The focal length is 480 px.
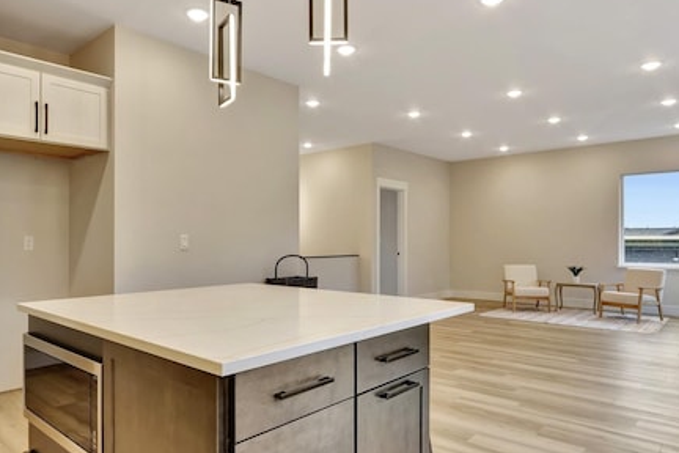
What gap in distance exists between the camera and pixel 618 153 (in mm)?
8144

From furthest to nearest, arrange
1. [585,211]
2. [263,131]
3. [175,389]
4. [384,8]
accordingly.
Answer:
[585,211] > [263,131] > [384,8] > [175,389]

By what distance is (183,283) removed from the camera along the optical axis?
377 cm

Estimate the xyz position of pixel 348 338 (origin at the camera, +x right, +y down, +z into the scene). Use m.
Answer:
(0.02, 0.32, 1.35)

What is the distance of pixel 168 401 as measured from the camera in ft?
4.05

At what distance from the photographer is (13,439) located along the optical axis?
105 inches

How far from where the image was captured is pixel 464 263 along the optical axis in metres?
9.70

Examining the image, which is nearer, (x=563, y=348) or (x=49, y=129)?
(x=49, y=129)

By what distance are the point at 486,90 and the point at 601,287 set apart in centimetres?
409

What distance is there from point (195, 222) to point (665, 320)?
22.3ft

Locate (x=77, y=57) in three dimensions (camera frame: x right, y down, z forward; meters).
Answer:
(-2.17, -1.40, 3.88)

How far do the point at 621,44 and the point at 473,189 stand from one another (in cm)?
566

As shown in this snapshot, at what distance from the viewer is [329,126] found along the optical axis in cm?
673

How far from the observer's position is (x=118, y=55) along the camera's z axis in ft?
11.4

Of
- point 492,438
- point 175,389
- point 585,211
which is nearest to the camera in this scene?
point 175,389

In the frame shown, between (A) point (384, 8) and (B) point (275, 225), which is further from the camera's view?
(B) point (275, 225)

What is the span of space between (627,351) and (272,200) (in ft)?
13.0

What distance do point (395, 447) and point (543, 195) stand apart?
811 centimetres

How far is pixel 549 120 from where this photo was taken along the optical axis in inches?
259

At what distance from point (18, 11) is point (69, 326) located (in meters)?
2.78

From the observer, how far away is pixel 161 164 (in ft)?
12.0

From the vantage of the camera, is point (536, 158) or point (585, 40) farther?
point (536, 158)

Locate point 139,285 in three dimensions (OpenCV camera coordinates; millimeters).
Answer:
(-1502, 444, 3485)
